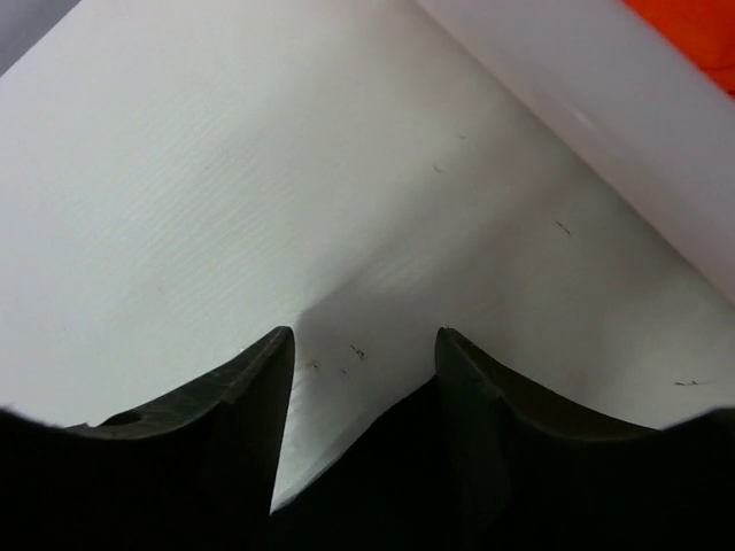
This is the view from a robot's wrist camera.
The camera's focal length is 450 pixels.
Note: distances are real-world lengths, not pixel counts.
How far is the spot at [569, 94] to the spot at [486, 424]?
~109 mm
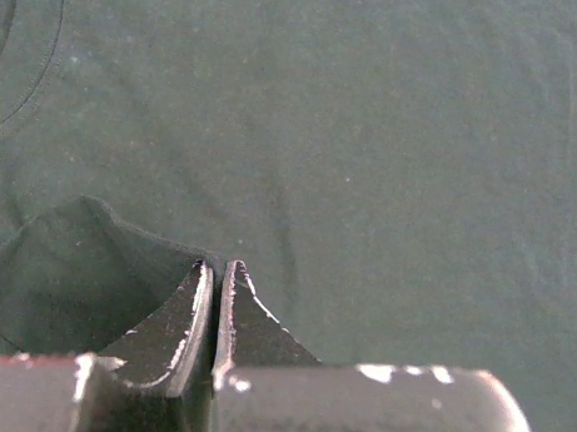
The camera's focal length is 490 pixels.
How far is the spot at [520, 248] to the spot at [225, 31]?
~303 mm
